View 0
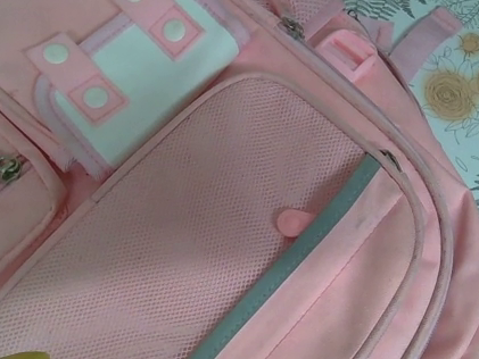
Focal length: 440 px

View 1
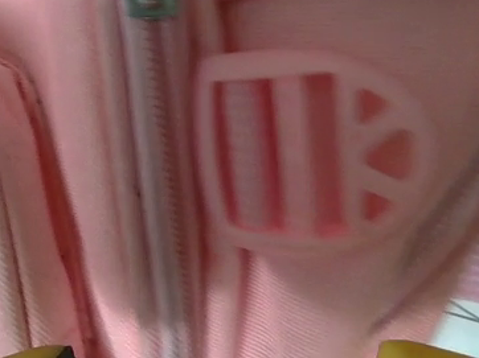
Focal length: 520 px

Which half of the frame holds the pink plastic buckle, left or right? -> right
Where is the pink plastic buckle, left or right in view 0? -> right
